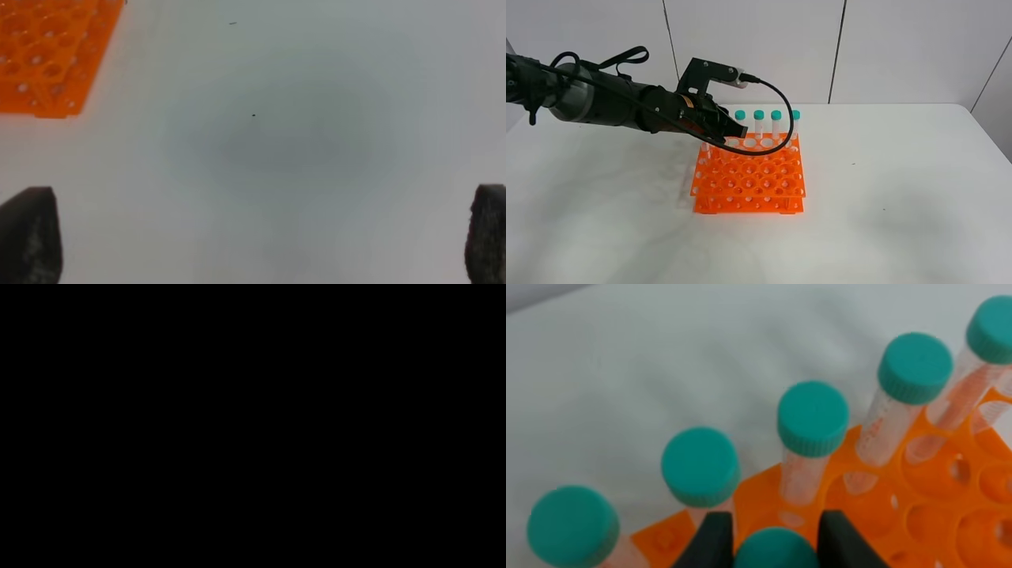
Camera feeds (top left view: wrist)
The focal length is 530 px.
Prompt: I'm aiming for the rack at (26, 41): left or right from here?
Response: Left

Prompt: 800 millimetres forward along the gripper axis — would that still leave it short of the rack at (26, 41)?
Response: No

